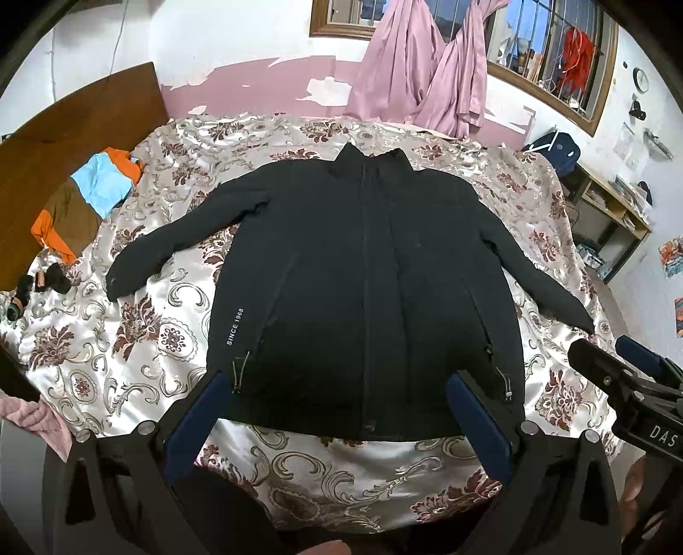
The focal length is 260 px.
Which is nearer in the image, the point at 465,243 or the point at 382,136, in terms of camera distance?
the point at 465,243

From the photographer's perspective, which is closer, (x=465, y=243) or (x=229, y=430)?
(x=229, y=430)

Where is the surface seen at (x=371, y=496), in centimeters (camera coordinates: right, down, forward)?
(4.8, 28.9, 29.6)

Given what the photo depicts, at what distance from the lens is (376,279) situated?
441 mm

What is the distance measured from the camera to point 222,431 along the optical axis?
312 millimetres

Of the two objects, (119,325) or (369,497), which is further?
(119,325)

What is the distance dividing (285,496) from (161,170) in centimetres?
111.4

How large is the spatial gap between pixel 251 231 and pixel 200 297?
156 mm

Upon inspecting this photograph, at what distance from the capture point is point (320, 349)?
355 mm

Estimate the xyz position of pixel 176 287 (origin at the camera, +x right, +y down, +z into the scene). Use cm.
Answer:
(-27.0, -1.3, 38.2)

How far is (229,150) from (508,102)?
1417mm

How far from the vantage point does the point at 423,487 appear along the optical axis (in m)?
0.303

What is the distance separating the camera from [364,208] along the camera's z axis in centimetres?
57.1

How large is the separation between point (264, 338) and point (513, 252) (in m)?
0.536

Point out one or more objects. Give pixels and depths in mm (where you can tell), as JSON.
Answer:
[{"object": "large black zip jacket", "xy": [363, 278], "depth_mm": 444}, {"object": "floral bedspread", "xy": [128, 342], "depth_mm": 384}, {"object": "wooden headboard", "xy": [64, 124]}]

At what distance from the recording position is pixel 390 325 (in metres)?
0.378

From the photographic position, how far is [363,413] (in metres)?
0.320

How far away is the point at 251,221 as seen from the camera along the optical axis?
477mm
